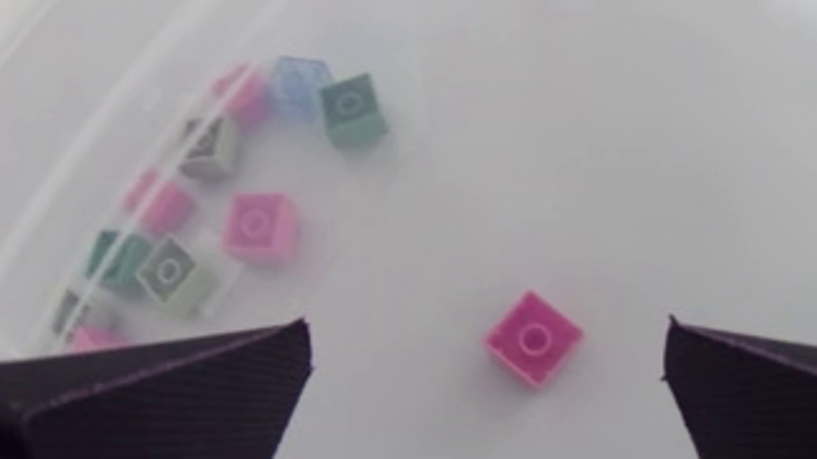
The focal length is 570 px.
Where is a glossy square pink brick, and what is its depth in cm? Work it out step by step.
Pixel: (535, 336)
Opposite edges: (510, 367), (556, 310)
Apparent span = sqrt((556 - 510)^2 + (367 - 310)^2) = 73 px
Real span ≈ 3.2 cm
Distance = focal length * real span / apparent span = 570 * 3.2 / 73 = 25.0 cm
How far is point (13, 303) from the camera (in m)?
0.098
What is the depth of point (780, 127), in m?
0.296
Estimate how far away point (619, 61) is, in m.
0.327
